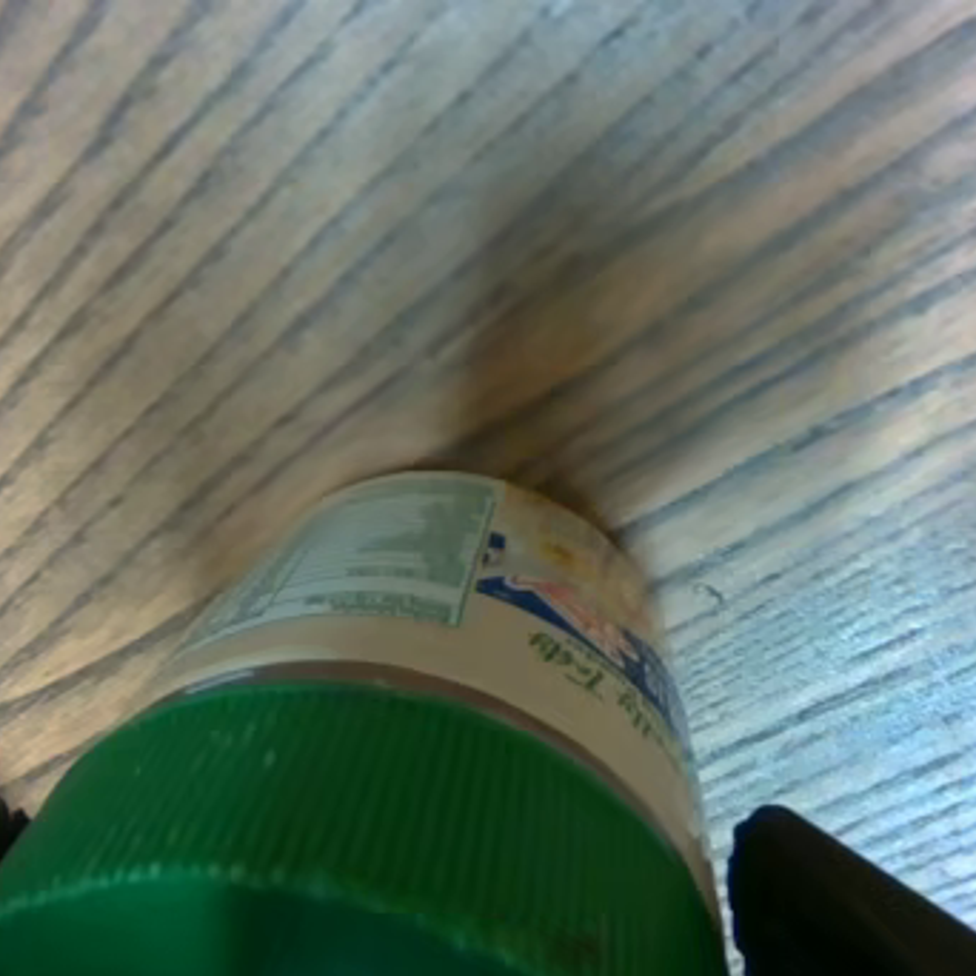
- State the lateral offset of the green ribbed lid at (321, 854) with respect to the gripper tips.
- I'd say 5 millimetres left.
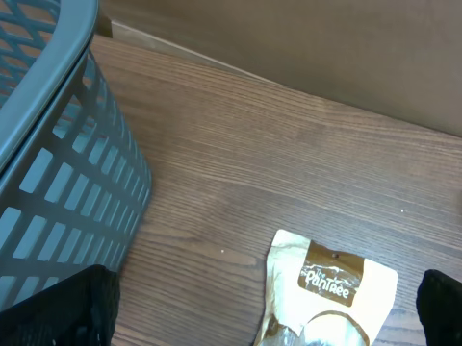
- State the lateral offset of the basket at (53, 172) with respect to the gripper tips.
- I'd say 127 millimetres left.
